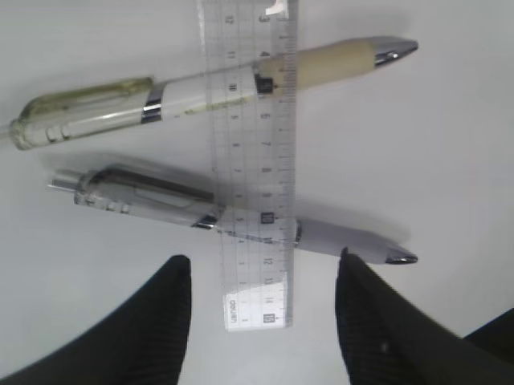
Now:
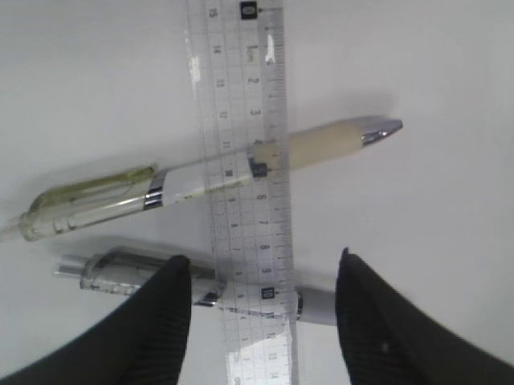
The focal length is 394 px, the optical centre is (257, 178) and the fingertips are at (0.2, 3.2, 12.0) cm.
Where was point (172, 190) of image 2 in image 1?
[171, 104]
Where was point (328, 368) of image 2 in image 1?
[321, 296]
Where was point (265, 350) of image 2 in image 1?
[261, 275]
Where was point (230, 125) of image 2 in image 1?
[236, 33]
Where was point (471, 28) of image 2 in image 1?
out of view
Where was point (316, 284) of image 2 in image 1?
[317, 212]
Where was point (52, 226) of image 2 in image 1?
[45, 135]
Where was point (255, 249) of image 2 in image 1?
[256, 172]
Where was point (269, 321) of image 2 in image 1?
[267, 246]
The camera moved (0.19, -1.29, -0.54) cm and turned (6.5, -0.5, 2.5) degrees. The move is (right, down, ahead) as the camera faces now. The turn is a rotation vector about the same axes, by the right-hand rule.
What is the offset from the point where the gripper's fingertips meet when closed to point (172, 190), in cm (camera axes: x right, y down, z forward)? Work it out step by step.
In image 1: (171, 104)
Lens distortion: small
With the camera's turn undone = (171, 104) rotated by (-6.5, 0.5, -2.5) degrees = (174, 153)
Disparity in y = 153 - 190 = -37 px
Pixels from centre = 153 - 178 = -25 px
Depth = (focal length * move down - pixels from centre * move ahead) / disparity = (394 * (-1.29) - (-25) * (-0.54)) / (-37) = (-508.26 - 13.5) / (-37) = -521.76 / (-37) = 14.1 cm
Right of the camera = (x - centre x) * depth / focal length = (172 - 257) * 14.1 / 394 = -3.0 cm
Down from the camera = (y - centre y) * depth / focal length = (190 - 178) * 14.1 / 394 = 0.4 cm
Offset = (right, down, depth) - fingertips = (-3.0, 0.4, 14.1) - (0.2, 3.2, 12.0) = (-3.2, -2.8, 2.1) cm
Between the fingers? no
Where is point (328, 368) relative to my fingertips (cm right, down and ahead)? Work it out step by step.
In image 1: (321, 296)
Lens distortion: small
With the camera's turn undone = (321, 296) rotated by (-6.5, 0.5, -2.5) degrees = (334, 344)
Disparity in y = 344 - 368 = -24 px
Pixels from centre = 344 - 178 = 166 px
Depth = (focal length * move down - pixels from centre * move ahead) / disparity = (394 * (-1.29) - 166 * (-0.54)) / (-24) = (-508.26 - (-89.64)) / (-24) = -418.62 / (-24) = 17.4 cm
Right of the camera = (x - centre x) * depth / focal length = (328 - 257) * 17.4 / 394 = 3.1 cm
Down from the camera = (y - centre y) * depth / focal length = (368 - 178) * 17.4 / 394 = 8.4 cm
Offset = (right, down, depth) - fingertips = (3.1, 8.4, 17.4) - (0.2, 3.2, 12.0) = (2.9, 5.2, 5.4) cm
Between the fingers? no
